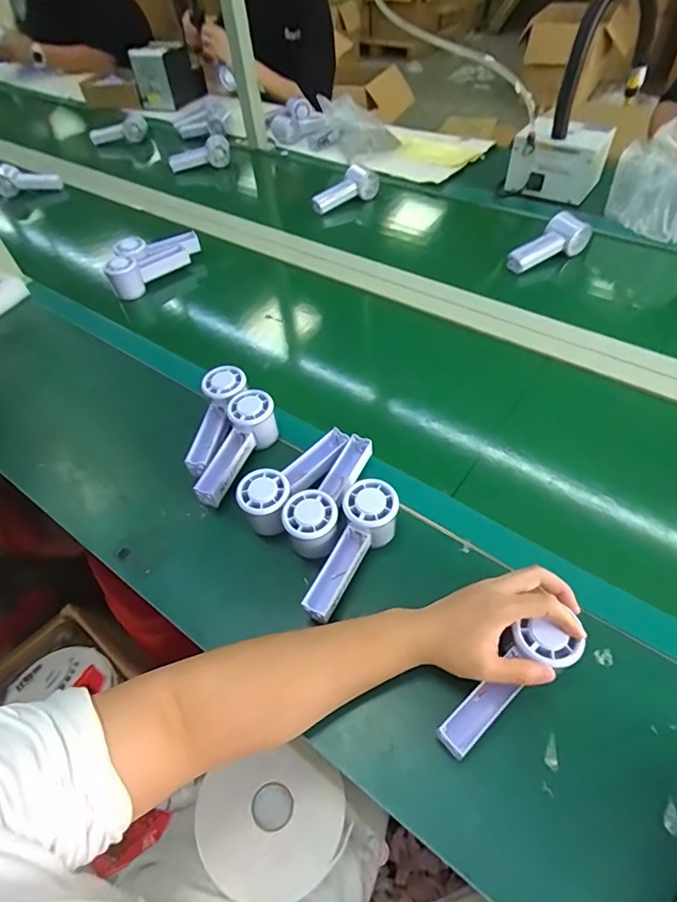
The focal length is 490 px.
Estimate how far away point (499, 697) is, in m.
0.397
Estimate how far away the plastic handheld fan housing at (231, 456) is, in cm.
61.4
